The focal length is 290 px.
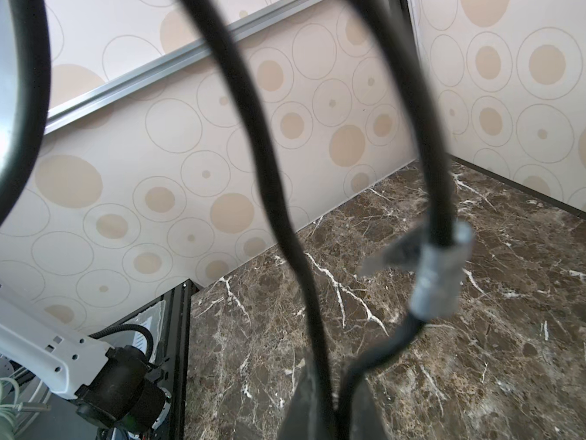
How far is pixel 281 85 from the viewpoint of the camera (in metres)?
0.653

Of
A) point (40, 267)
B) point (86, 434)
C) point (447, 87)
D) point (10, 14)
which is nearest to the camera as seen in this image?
point (10, 14)

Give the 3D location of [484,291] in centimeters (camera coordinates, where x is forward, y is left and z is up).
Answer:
(41.0, -28.8, -10.1)

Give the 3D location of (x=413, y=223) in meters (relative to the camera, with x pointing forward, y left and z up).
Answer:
(0.578, -0.251, -0.006)

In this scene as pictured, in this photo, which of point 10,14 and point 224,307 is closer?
point 10,14

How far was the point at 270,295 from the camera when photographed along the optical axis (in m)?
0.620

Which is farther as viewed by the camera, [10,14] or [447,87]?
[447,87]

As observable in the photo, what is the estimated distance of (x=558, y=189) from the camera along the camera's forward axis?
1.546 feet

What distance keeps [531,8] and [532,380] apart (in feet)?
1.570

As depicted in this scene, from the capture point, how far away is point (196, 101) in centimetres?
63.0

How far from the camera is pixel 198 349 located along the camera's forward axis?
1.986 ft

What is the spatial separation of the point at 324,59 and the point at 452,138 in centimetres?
36.4

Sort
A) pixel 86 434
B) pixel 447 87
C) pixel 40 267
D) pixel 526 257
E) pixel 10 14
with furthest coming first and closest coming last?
pixel 40 267, pixel 447 87, pixel 86 434, pixel 526 257, pixel 10 14

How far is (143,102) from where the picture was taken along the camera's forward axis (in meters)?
0.611

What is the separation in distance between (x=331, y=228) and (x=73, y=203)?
538 millimetres

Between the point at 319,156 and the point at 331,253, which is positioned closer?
the point at 331,253

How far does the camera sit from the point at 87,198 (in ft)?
2.184

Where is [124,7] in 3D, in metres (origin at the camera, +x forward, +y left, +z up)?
(0.538, 0.287, 0.345)

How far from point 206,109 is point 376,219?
1.400ft

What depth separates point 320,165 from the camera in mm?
758

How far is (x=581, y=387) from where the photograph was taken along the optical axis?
0.939 feet

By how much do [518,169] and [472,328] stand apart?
1.150 feet

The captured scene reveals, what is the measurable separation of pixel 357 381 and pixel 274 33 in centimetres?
66.5
